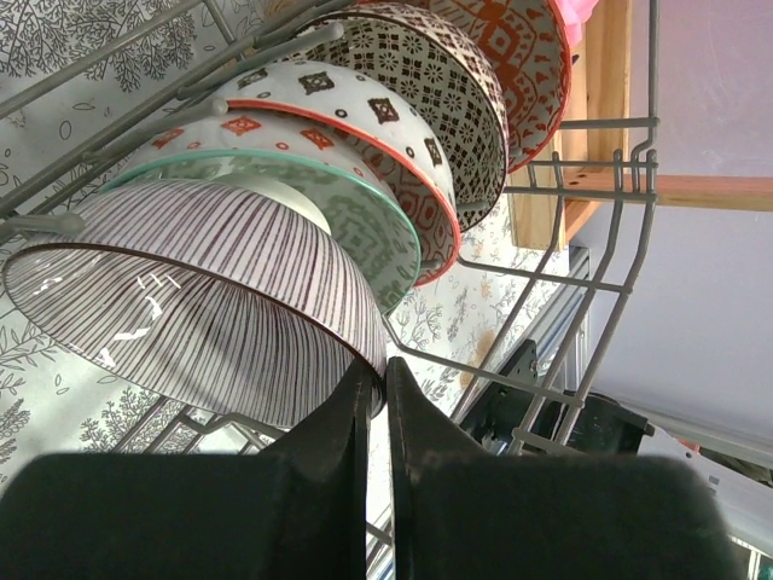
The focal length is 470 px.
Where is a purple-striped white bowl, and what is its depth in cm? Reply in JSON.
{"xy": [199, 290], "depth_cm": 17.7}
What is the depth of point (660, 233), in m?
0.642
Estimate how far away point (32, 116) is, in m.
0.177
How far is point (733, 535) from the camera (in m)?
0.399
